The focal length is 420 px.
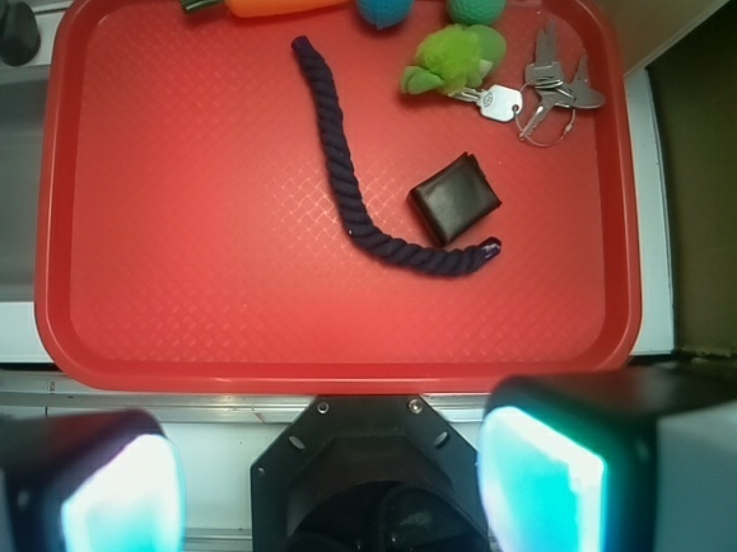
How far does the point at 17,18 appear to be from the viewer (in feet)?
0.871

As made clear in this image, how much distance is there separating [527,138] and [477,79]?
57 millimetres

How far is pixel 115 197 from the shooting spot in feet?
0.914

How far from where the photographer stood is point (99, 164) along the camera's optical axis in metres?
0.279

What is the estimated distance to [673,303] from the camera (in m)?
0.316

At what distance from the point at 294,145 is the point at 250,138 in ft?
0.105

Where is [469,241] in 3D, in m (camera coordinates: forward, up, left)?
(0.300, 0.025, -0.070)

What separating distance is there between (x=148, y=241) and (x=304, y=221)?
0.360 ft

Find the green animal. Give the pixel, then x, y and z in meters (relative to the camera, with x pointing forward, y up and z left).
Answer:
[455,57], at (0.273, 0.140, -0.056)

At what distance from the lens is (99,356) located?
267 millimetres

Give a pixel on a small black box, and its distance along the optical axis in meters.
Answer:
(455, 199), 0.280 meters

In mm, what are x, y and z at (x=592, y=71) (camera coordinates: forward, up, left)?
(318, 154, -169)

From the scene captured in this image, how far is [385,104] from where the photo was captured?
30.3 centimetres

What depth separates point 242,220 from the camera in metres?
0.286

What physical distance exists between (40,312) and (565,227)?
36.8 centimetres

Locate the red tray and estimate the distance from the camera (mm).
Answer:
[203, 309], 278 mm

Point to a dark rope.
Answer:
[340, 171]

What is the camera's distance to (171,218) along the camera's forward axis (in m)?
0.281
